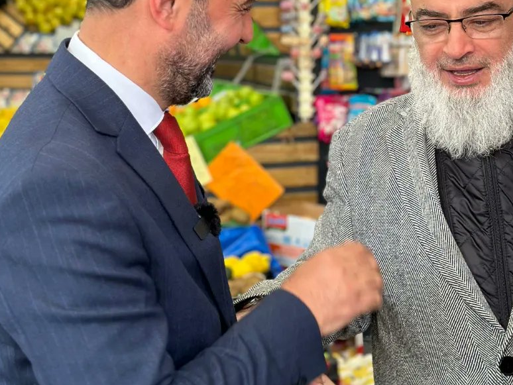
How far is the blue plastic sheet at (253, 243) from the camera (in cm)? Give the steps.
Edge pixels: (219, 241), (281, 267)
Real size ≈ 31.2 cm
Size in the image = √((281 - 219)² + (267 - 241)²) = 67 px
Focal length ≈ 830 px
Distance from the camera = focal length · real size / size in the image = 830 · 31.2 / 67 = 386.5 cm
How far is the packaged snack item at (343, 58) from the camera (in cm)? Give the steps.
Edge pixels: (340, 32), (343, 92)
Real size ≈ 36.9 cm
Size in the image = √((343 - 340)² + (92 - 32)²) = 60 px
Distance from the camera = focal length · real size / size in the image = 830 · 36.9 / 60 = 510.4 cm
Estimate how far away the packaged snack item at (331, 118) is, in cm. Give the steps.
Edge pixels: (328, 94), (328, 143)
Real size ≈ 29.9 cm
Size in the image = 143 - 94 = 49 px
Distance from the camera = focal length · real size / size in the image = 830 · 29.9 / 49 = 506.5 cm
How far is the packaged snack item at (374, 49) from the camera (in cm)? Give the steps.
Edge pixels: (355, 49), (391, 49)
Real size ≈ 21.8 cm
Size in the image = 391 - 355 = 36 px
Distance from the camera = focal length · real size / size in the image = 830 · 21.8 / 36 = 502.6 cm
